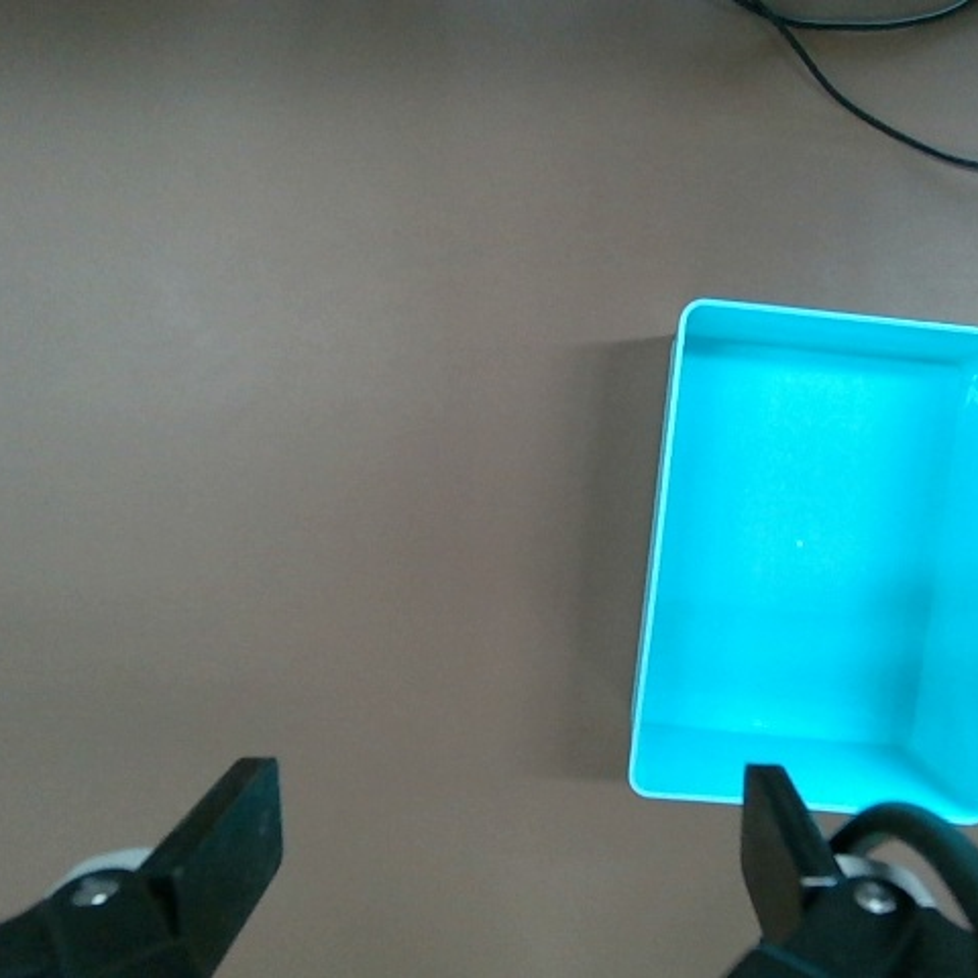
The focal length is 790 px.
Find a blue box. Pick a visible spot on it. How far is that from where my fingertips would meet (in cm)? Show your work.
Where the fingertips would meet: pixel (517, 779), depth ≈ 16.4 cm
Blue box: pixel (852, 469), depth ≈ 58.9 cm
Forward = object depth − fingertip depth = 58.9 − 16.4 = 42.5 cm
Right of the fingertips ≈ 22.3 cm
Down from the fingertips ≈ -7.7 cm
Distance = √(forward² + right² + down²) = √(42.5² + 22.3² + (-7.7)²) = 48.6 cm
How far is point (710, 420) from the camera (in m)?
0.58
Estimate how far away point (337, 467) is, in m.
0.59
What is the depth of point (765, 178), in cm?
57.0
